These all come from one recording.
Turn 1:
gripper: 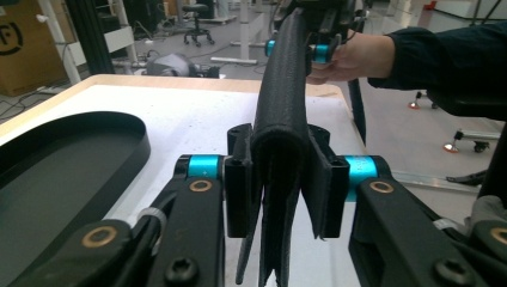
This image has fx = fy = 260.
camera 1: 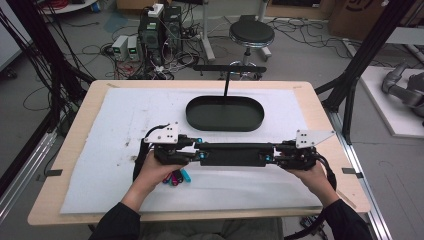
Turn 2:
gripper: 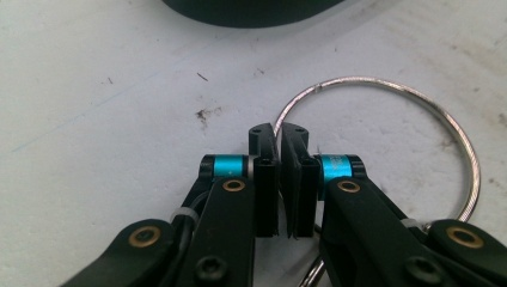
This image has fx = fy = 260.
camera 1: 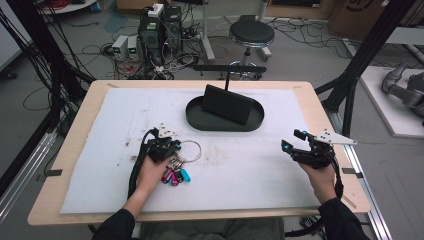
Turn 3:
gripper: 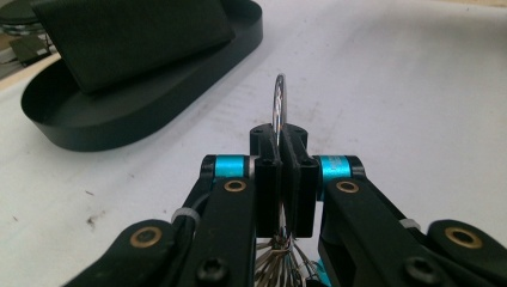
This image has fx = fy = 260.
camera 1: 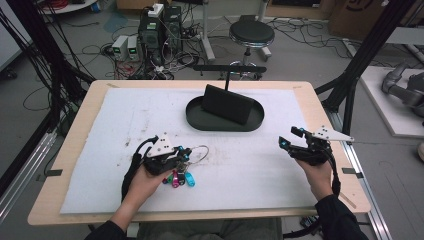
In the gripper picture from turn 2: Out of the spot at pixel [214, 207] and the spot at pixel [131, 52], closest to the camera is the spot at pixel [214, 207].
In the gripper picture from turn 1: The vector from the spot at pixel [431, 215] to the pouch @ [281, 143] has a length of 4.5 cm.
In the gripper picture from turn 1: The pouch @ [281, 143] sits 8.3 cm from the camera.
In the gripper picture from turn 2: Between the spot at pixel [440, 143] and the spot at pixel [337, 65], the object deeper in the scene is the spot at pixel [337, 65].
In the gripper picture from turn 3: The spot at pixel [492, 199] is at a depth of 16.9 cm.
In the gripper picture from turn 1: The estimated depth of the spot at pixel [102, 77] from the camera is 61.9 cm.
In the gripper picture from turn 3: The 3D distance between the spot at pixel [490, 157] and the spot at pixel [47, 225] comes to 32.5 cm.
